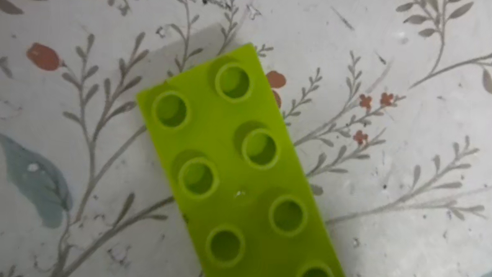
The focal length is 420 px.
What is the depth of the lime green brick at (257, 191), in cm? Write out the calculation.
Real size: about 3.1 cm
Opposite edges: (185, 220), (303, 173)
Size in the image = sqrt((303 - 185)^2 + (220 - 173)^2) = 127 px
Depth = focal length * real size / size in the image = 420 * 3.1 / 127 = 10.3 cm
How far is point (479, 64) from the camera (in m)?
0.125
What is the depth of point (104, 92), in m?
0.119
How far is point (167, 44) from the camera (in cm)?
12.0
